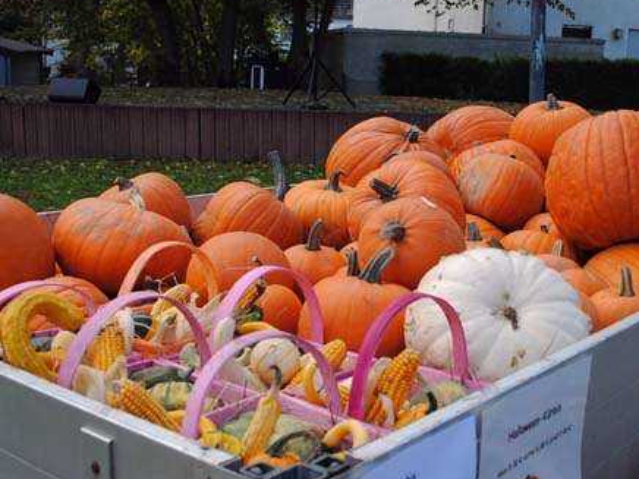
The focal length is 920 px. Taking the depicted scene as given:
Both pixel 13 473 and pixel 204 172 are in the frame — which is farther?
pixel 204 172

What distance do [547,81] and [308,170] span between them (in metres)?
11.3

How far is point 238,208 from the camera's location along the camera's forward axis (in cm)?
303

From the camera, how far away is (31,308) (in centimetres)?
170

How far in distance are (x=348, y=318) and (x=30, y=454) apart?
39.8 inches

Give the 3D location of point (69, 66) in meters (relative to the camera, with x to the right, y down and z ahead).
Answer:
(-10.69, -7.44, 40.71)

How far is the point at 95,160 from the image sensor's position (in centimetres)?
1163

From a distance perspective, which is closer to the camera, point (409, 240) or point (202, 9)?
point (409, 240)

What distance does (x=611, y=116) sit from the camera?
2.95 meters

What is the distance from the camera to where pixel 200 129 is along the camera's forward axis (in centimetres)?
1153

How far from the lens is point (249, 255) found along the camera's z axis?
2652 millimetres

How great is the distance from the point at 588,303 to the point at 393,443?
4.15 ft

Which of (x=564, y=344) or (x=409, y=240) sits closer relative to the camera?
(x=564, y=344)

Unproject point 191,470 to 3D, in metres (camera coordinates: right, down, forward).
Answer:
(-0.15, 0.28, 1.13)

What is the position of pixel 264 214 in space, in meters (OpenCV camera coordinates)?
(-0.18, -0.08, 3.04)

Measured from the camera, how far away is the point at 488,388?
1.39 meters

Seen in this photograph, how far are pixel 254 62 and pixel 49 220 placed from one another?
71.4 feet

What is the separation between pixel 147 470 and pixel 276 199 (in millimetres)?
2021

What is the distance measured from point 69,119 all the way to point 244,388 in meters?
10.8

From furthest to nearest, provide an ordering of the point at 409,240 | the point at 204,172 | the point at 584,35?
the point at 584,35, the point at 204,172, the point at 409,240

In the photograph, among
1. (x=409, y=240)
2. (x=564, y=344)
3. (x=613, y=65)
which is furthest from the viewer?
(x=613, y=65)

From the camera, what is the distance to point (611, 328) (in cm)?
175

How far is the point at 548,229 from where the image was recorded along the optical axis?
314 cm
